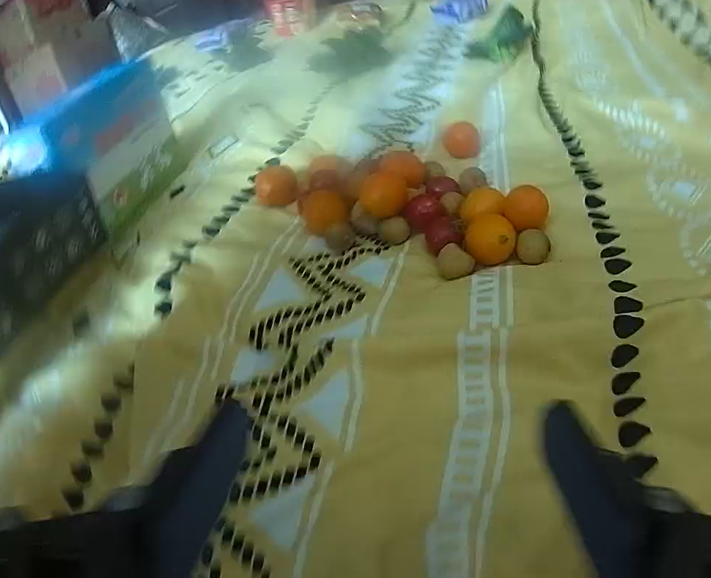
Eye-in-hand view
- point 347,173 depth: 0.409 m
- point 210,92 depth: 0.713 m
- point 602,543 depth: 0.067 m
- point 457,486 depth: 0.185 m
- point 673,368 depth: 0.195 m
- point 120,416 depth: 0.252 m
